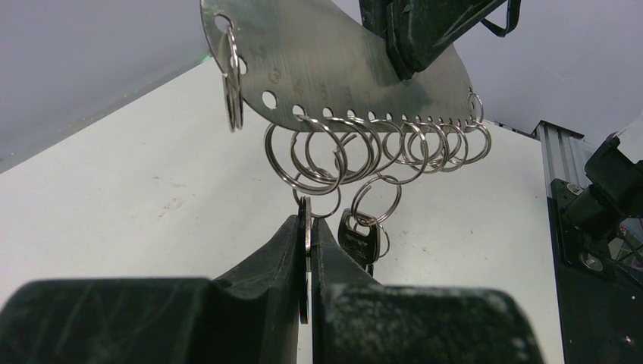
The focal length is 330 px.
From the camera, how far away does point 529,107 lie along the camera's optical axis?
2.367 feet

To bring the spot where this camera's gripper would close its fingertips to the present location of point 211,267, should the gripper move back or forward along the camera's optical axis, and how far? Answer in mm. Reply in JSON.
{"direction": "forward", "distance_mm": 220}

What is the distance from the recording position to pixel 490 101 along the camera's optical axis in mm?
751

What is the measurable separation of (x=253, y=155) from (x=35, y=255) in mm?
285

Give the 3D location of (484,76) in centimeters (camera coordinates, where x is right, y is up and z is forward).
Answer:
(36.5, 24.2, 72.2)

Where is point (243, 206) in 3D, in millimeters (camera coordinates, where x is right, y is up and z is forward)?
(-101, -27, 437)

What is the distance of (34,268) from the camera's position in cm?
33.6

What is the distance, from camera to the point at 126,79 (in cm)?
58.9

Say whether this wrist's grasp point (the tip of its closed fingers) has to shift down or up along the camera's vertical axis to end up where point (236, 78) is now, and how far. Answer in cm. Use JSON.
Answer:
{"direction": "up", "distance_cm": 4.1}

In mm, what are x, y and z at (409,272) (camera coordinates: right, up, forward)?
(111, -107, 407)

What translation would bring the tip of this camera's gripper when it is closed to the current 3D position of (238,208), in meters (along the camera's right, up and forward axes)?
(-0.102, -0.012, 0.285)

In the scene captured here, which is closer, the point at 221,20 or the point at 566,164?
the point at 221,20

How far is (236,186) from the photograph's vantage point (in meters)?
0.46

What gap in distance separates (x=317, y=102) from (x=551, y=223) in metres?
0.57

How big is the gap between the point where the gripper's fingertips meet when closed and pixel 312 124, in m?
0.07

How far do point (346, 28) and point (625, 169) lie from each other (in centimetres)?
49.8

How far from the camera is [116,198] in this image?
1.354 ft

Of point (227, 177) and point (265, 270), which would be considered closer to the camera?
point (265, 270)

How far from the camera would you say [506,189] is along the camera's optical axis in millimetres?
551

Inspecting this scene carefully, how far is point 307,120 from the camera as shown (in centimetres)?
8.5

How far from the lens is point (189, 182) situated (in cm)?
45.1

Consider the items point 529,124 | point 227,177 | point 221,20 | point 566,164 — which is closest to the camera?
point 221,20

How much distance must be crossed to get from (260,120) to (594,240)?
0.56m

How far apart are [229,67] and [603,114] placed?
0.86 meters

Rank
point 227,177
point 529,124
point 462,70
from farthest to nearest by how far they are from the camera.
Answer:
1. point 529,124
2. point 227,177
3. point 462,70

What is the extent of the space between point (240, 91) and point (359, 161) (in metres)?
0.47
